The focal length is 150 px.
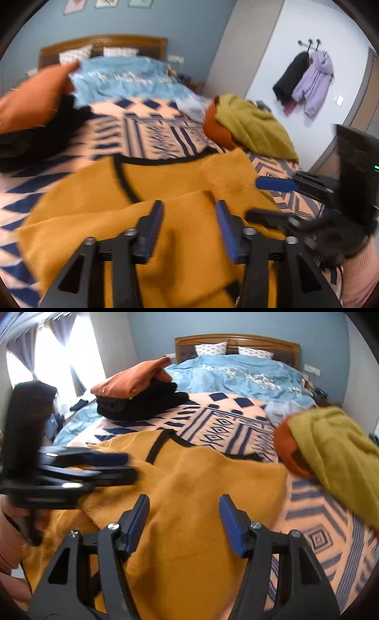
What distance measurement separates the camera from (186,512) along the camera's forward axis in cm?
12.5

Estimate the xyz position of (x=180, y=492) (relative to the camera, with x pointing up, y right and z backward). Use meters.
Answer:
(-0.031, -0.003, -0.139)

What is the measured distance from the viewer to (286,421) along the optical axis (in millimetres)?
225

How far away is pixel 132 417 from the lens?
38.4cm

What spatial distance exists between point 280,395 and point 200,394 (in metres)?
0.67

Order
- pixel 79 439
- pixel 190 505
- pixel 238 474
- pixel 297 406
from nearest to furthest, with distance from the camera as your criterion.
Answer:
1. pixel 190 505
2. pixel 238 474
3. pixel 297 406
4. pixel 79 439

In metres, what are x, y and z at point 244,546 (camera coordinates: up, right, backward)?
(-0.046, 0.033, -0.064)

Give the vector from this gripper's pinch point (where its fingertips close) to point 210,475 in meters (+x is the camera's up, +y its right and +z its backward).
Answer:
(0.021, 0.026, -0.017)

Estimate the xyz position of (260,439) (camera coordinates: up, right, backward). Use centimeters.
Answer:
(4.3, 15.6, -26.2)

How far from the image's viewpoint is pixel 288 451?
19.5 cm

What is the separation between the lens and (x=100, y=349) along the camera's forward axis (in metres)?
1.61

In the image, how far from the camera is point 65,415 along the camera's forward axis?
1689 millimetres

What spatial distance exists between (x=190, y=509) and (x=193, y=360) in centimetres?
182.6

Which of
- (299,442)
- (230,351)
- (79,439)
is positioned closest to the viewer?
(299,442)

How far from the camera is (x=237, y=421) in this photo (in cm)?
31.4

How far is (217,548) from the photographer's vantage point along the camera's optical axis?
103 mm

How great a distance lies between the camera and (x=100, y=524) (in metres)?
0.15

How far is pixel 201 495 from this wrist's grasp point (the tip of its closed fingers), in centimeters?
1.6

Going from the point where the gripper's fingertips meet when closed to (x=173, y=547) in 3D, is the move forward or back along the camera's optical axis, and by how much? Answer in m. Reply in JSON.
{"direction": "back", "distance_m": 0.024}

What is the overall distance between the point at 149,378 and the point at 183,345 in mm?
2036

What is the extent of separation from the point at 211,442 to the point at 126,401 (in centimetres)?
24.8

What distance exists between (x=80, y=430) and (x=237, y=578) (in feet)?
3.37

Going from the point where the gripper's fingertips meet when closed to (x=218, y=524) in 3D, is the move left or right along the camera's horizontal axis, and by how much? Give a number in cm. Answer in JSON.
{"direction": "right", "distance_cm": 2.9}

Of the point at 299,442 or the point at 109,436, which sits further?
the point at 109,436

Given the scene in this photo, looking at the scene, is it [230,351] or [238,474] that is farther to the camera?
[230,351]

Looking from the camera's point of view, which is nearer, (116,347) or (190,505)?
(190,505)

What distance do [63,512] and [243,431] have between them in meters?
0.37
